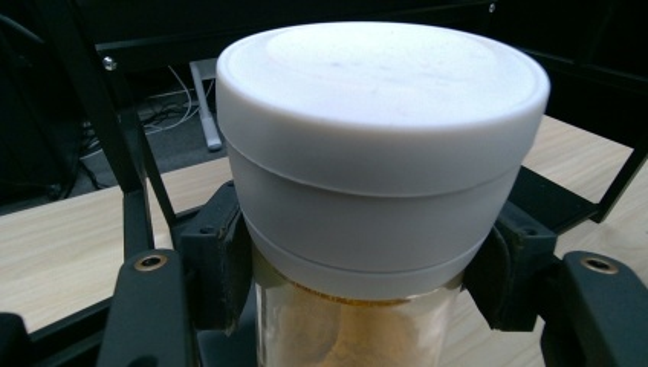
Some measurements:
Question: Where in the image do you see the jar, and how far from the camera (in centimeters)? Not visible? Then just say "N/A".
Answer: (367, 230), 5.6 centimeters

